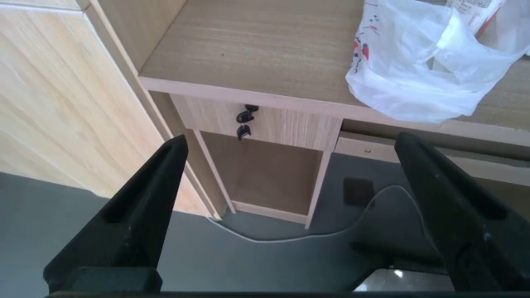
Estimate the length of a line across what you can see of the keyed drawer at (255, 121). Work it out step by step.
Real size ≈ 26.7 cm
Endpoints: (177, 109), (337, 135)
Apparent size = sqrt((337 - 177)^2 + (135 - 109)^2) = 162 px
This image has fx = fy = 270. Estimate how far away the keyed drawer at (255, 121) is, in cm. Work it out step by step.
Depth = focal length * real size / apparent size = 270 * 26.7 / 162 = 44.5 cm
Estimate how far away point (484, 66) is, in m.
0.261
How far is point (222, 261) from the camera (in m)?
0.886
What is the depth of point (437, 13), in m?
0.249
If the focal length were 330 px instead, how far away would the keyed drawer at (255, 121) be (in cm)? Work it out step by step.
Depth = focal length * real size / apparent size = 330 * 26.7 / 162 = 54.4 cm
